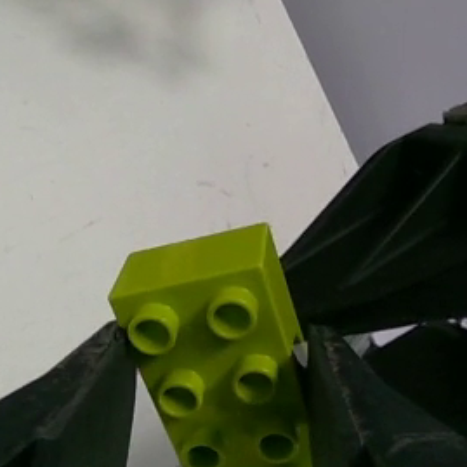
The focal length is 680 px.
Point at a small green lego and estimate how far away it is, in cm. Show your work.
Location: (202, 308)
Opposite edges: (154, 402), (292, 361)
Apparent span = sqrt((292 - 154)^2 + (402 - 361)^2) = 144 px
Actual span ≈ 3.0 cm
Distance = focal length * actual span / apparent span = 680 * 3.0 / 144 = 14.2 cm
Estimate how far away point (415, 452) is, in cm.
7.8
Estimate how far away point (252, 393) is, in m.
0.139
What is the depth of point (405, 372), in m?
0.187
